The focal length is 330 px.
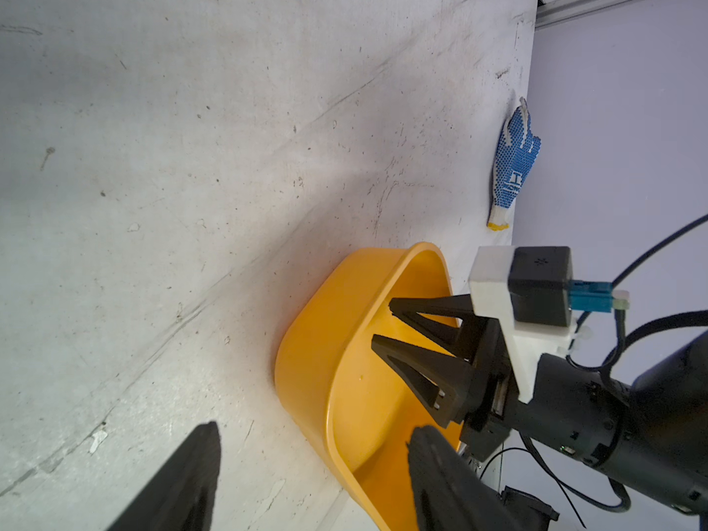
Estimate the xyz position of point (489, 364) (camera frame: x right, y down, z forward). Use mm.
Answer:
(88, 62, 235)

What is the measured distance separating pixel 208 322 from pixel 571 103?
740 mm

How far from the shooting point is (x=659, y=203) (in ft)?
1.977

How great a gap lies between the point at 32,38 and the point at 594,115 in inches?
30.64

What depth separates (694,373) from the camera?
17.6 cm

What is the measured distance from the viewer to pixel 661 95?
1.940ft

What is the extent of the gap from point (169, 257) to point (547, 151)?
721mm

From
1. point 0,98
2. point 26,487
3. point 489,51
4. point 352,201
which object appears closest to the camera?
point 0,98

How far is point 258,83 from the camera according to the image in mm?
194

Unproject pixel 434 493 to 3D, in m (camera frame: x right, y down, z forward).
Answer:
(0.019, 0.052, 0.086)

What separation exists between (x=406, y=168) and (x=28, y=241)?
0.972 ft

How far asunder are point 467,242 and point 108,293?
45.0 centimetres

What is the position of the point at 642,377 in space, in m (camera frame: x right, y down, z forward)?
(0.168, 0.061, 0.218)

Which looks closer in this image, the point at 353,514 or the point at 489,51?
the point at 353,514

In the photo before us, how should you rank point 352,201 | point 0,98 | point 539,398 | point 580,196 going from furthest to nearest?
point 580,196, point 352,201, point 539,398, point 0,98

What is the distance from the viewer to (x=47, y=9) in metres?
0.115

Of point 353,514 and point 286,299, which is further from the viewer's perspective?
point 353,514

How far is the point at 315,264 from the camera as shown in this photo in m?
0.253

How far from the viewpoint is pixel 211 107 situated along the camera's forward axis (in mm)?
172

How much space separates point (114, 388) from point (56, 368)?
2.7 cm

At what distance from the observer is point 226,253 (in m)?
0.191

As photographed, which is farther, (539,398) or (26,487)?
(539,398)

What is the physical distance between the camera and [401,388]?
38.4 centimetres
